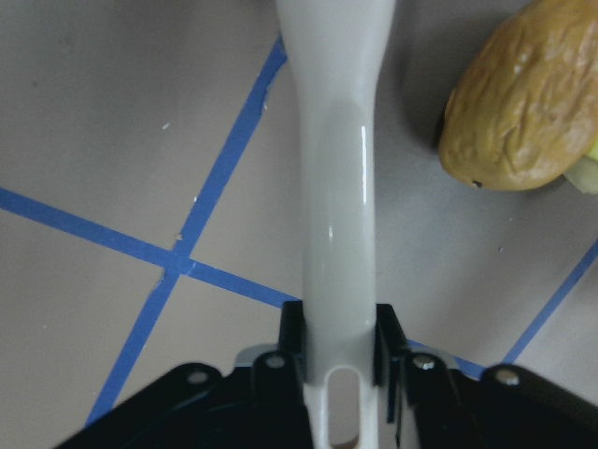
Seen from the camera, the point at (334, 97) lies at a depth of 0.133 m.
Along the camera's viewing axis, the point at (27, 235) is 0.208 m out.
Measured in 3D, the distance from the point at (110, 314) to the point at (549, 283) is 0.267 m.
